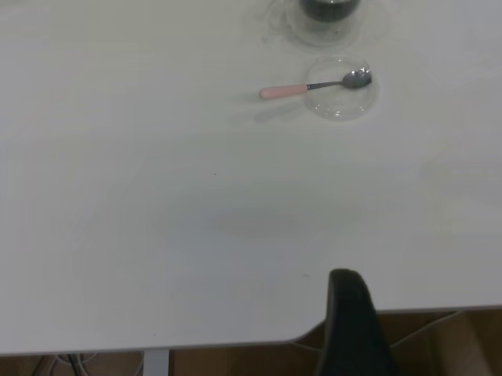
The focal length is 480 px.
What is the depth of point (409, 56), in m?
0.587
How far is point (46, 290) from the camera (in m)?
0.470
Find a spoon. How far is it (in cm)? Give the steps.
Location: (358, 78)
Endpoints: (262, 98), (371, 76)
Apparent size = sqrt((371 - 262)^2 + (98 - 76)^2) = 111 px
Actual size ≈ 13.0 cm
Distance = focal length * actual size / apparent size = 480 * 13.0 / 111 = 56.2 cm
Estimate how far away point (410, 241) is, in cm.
48.7
